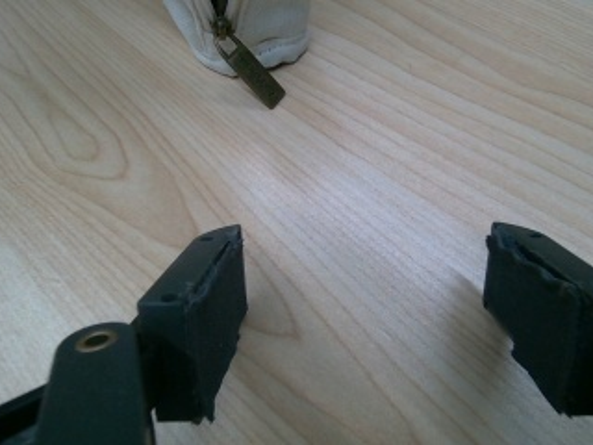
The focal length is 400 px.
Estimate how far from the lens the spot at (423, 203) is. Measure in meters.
0.118

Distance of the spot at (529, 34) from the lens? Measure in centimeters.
15.6

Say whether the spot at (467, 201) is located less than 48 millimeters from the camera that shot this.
No.

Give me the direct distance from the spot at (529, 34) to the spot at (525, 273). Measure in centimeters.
13.2

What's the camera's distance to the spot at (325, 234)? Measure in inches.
4.6

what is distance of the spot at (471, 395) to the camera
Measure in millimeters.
90

